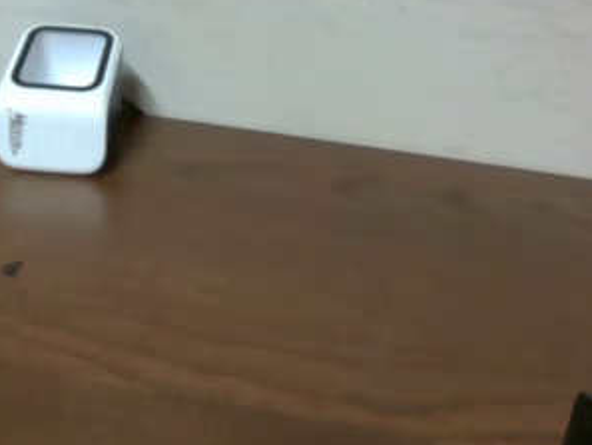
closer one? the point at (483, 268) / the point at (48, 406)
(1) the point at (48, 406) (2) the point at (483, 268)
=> (1) the point at (48, 406)
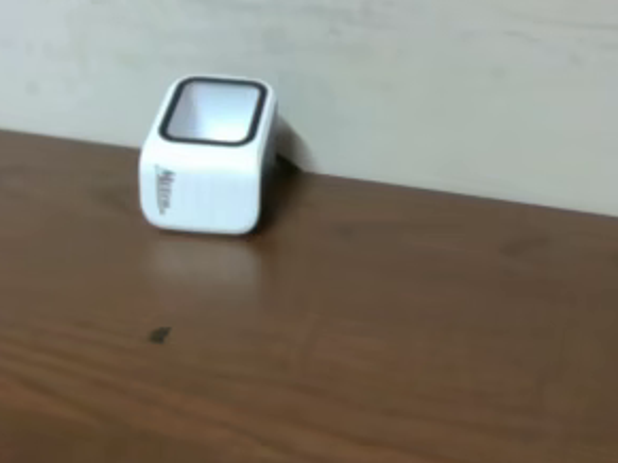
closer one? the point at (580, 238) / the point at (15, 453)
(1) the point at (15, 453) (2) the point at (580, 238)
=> (1) the point at (15, 453)
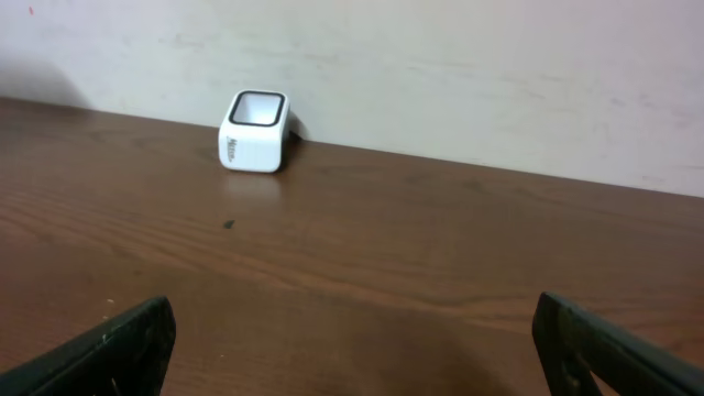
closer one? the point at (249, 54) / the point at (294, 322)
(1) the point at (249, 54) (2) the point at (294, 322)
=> (2) the point at (294, 322)
